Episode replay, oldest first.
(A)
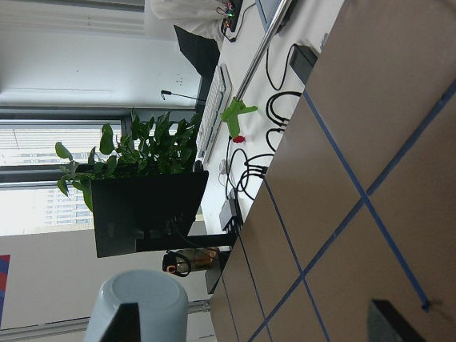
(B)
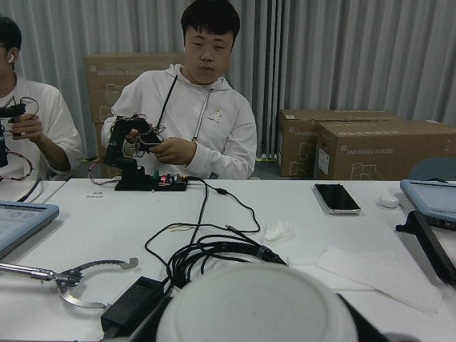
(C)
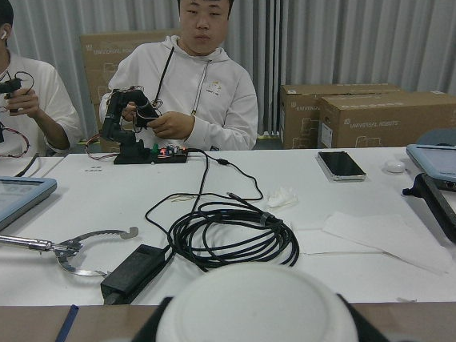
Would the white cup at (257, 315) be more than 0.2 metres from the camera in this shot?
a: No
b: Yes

a

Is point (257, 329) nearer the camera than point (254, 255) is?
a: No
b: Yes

b

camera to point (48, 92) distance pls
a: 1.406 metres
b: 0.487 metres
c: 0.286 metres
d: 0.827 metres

a

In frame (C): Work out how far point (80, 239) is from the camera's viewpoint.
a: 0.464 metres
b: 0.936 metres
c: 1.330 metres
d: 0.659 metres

d

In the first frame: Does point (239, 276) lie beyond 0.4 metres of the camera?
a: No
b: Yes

b

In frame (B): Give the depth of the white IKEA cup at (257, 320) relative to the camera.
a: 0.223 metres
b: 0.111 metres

b

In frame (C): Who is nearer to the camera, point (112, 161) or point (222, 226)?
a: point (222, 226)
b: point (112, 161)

a

